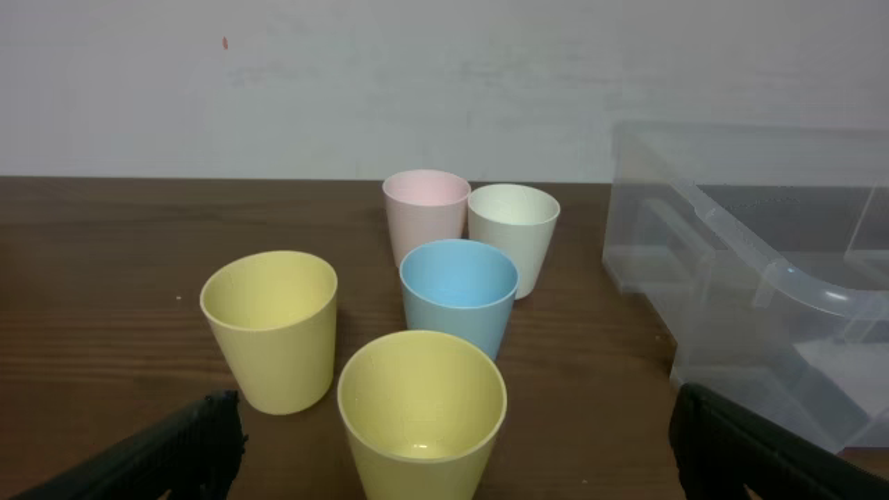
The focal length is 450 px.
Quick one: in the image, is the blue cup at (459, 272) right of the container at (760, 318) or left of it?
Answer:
left
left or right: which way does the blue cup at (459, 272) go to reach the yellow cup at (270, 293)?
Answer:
left
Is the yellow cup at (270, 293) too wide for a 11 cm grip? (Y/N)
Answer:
N
